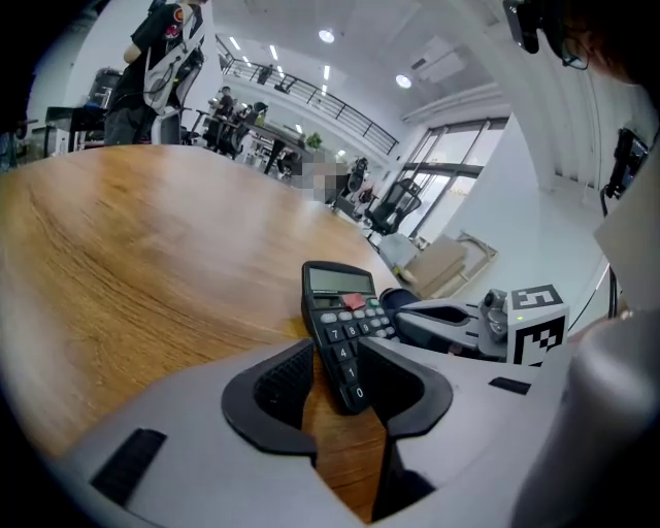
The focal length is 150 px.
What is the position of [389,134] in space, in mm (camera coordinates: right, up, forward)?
(1946, 4587, 4515)

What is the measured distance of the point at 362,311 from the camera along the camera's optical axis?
171 mm

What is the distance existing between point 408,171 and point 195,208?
5738mm

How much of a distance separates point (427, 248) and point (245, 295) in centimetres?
285.7

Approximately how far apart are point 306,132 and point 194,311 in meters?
6.534

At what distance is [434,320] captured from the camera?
0.156 metres

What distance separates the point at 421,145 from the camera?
165.71 inches

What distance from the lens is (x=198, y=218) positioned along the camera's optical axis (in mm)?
182

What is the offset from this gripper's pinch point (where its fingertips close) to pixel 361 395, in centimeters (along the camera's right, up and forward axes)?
(1.4, -5.7, -0.5)

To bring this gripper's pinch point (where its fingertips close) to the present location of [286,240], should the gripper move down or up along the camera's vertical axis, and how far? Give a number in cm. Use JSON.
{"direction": "up", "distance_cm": 9.2}

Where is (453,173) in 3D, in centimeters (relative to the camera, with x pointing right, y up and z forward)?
(282.8, 211.6, 290.7)

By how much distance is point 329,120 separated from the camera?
433.9 centimetres

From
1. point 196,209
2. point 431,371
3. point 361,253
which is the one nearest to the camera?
point 431,371

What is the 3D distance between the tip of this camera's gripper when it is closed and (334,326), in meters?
0.033

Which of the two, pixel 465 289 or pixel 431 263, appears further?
pixel 431 263

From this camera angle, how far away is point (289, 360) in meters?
0.077

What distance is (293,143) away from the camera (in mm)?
1179

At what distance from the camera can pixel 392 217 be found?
210.4cm

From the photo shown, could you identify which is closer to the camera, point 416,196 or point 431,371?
point 431,371

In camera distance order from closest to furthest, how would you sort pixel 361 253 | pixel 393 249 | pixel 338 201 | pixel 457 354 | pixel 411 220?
pixel 457 354
pixel 361 253
pixel 338 201
pixel 393 249
pixel 411 220

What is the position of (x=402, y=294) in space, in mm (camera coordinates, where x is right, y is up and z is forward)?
(106, -51, 230)

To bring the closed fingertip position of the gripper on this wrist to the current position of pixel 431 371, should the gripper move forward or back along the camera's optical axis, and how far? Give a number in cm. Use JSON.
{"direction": "back", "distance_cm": 5.6}

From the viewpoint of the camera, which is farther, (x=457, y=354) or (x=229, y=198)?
(x=229, y=198)

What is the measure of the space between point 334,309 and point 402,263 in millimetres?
2651

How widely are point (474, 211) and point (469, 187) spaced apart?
1025mm

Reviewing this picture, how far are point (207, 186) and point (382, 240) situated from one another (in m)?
3.308

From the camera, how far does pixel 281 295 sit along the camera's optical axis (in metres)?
0.165
